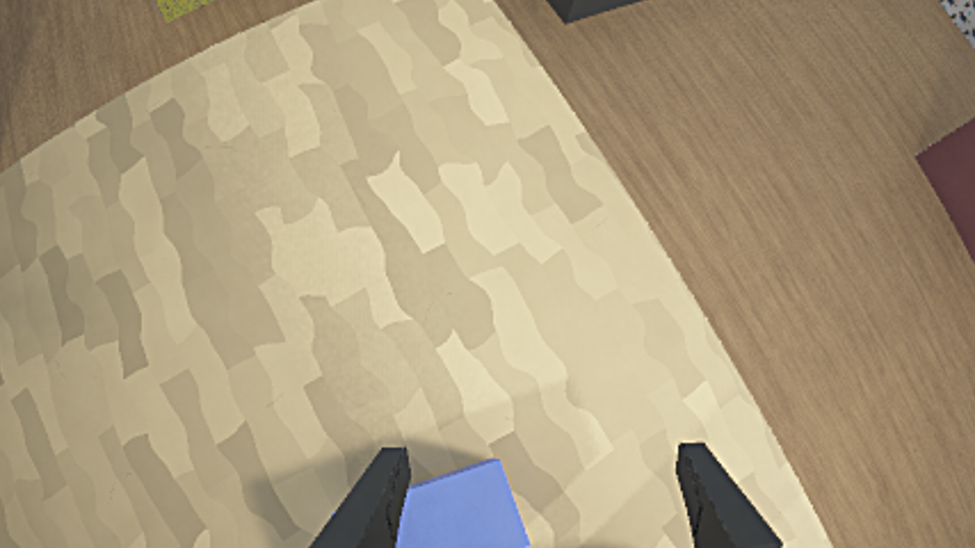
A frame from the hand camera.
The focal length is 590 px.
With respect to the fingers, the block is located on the left.
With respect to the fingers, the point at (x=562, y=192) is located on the right.
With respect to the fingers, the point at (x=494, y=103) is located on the left.
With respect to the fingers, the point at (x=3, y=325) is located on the left.
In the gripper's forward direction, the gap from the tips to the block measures 85 mm.
